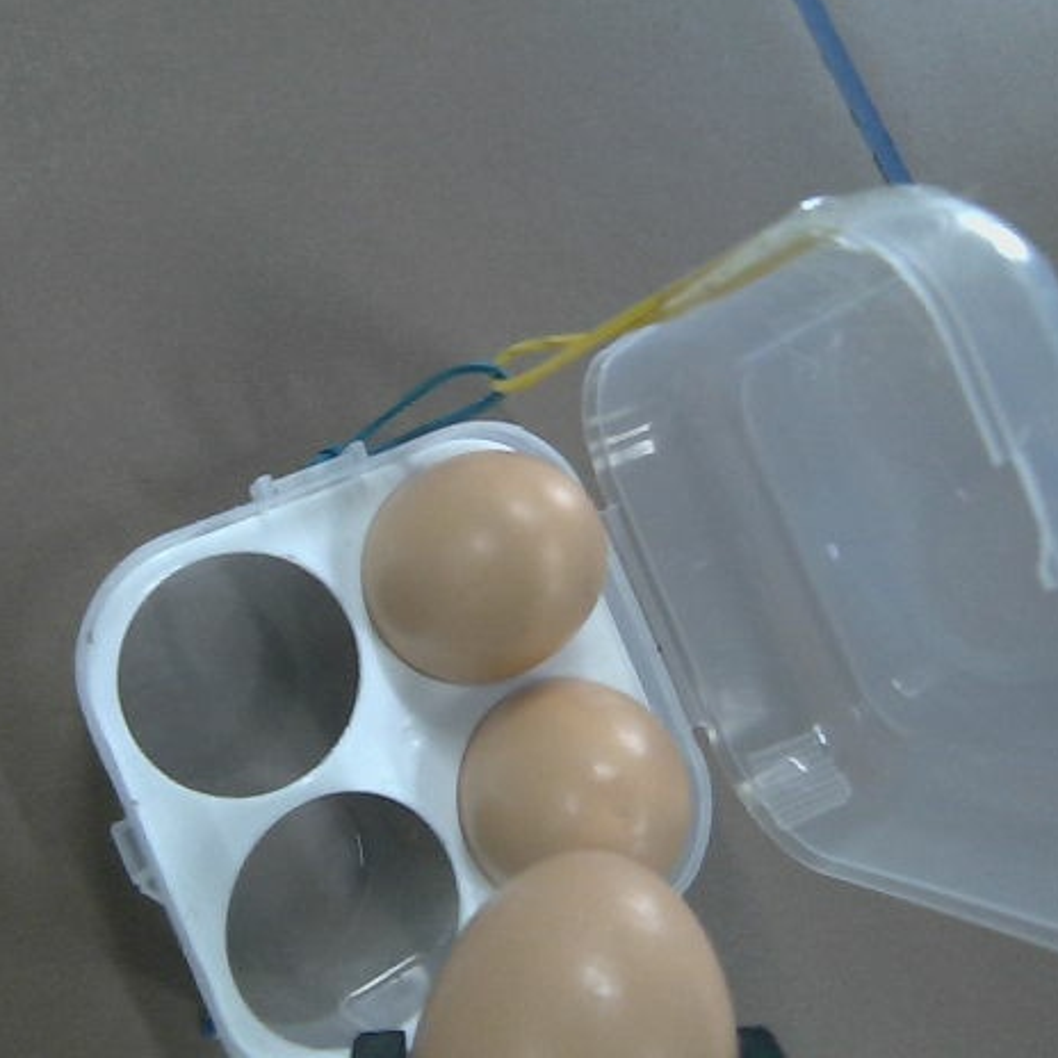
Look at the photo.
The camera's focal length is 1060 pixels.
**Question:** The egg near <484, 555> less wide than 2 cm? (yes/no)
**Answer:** no

